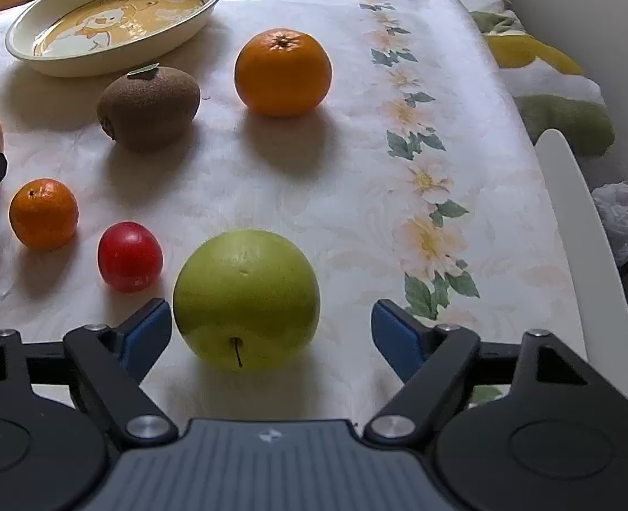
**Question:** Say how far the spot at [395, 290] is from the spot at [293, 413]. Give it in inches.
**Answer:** 2.8 inches

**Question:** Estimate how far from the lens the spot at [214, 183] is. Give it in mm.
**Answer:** 211 millimeters

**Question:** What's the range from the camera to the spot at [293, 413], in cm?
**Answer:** 15.3 centimeters

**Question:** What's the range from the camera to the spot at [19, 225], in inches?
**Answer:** 6.4 inches

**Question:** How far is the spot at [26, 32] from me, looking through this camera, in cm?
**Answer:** 26.1 centimeters

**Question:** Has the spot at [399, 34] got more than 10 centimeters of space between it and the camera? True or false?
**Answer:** True

